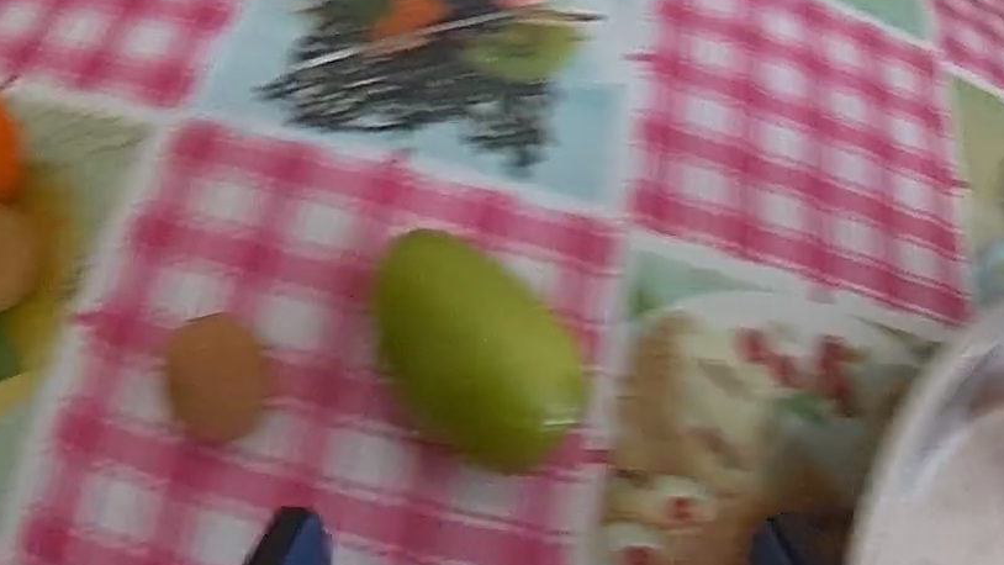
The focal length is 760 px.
Q: What is the camera-relative position of the green mango, in mm, with the axes x forward, y left, z up?
A: 145, 11, -6
Q: With axes x forward, y left, z up, give the vector in mm that goes from the camera to the brown kiwi.
A: 142, 63, -16
